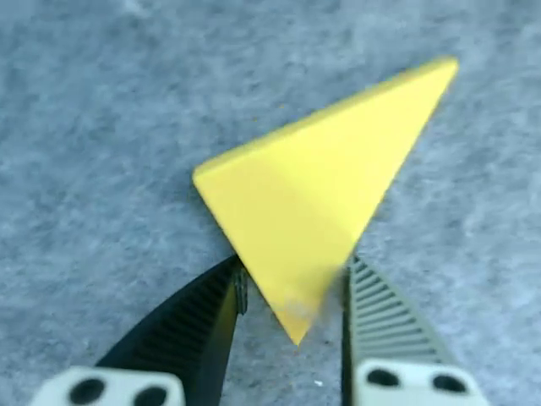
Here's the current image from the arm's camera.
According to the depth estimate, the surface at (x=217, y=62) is 9.5 cm from the camera.
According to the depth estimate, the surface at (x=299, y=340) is 13.6 cm from the camera.
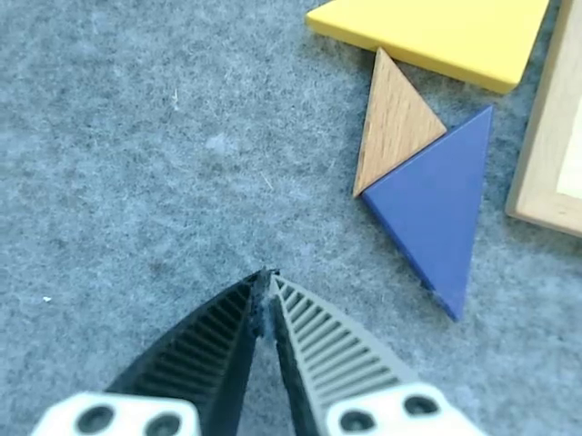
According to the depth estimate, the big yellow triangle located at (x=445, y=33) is 12.5 cm from the camera.
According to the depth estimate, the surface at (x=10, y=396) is 13.8 cm from the camera.
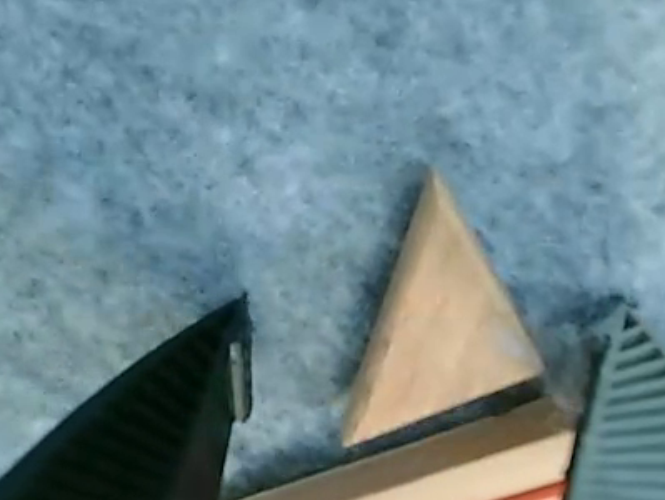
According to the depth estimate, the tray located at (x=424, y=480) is 12.6 cm from the camera.
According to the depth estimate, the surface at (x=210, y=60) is 9.8 cm from the camera.
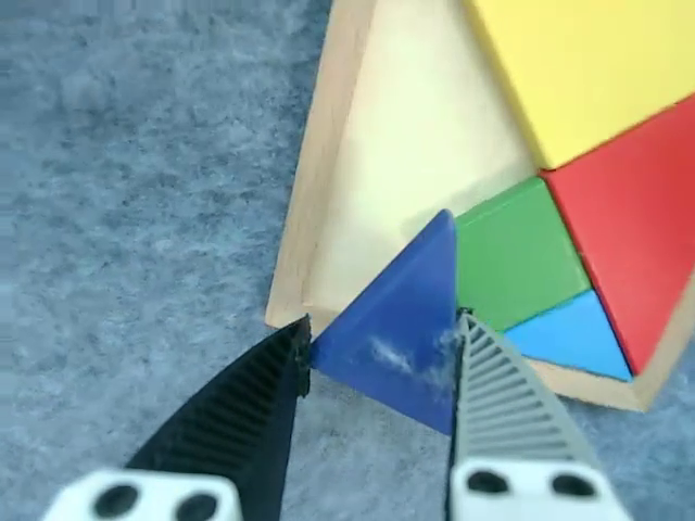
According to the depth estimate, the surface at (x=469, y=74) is 12.6 cm from the camera.
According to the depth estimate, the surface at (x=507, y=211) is 13.1 cm from the camera.
